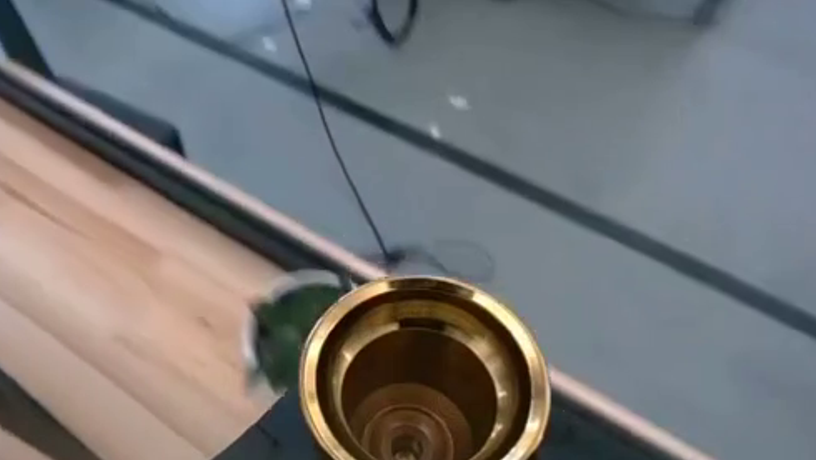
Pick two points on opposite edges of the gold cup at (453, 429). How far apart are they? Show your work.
True size ≈ 3.0 cm
Edges: (310, 429), (543, 429)
Size in pixels = 543 − 310 = 233 px
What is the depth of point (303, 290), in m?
0.285
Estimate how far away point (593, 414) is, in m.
0.326
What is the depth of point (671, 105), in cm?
182.6
